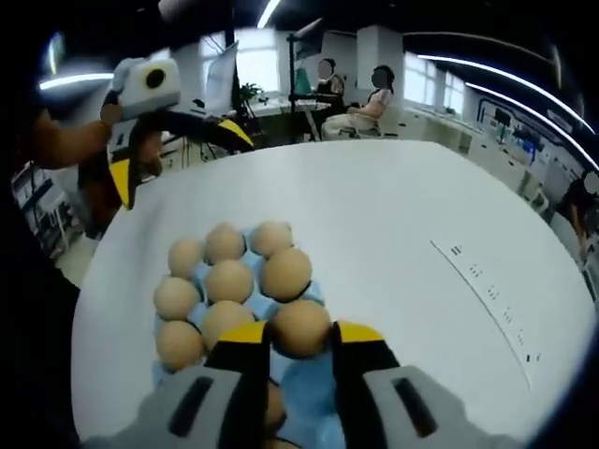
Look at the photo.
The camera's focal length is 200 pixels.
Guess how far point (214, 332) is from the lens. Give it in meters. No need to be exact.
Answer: 0.10 m.
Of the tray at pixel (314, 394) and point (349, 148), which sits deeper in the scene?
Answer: Point (349, 148).
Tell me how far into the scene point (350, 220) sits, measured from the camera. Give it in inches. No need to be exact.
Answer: 10 in.
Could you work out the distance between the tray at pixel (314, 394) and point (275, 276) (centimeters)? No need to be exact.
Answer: 9 cm.
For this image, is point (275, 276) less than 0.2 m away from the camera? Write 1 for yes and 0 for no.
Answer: 1
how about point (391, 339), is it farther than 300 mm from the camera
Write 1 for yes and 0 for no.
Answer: 0
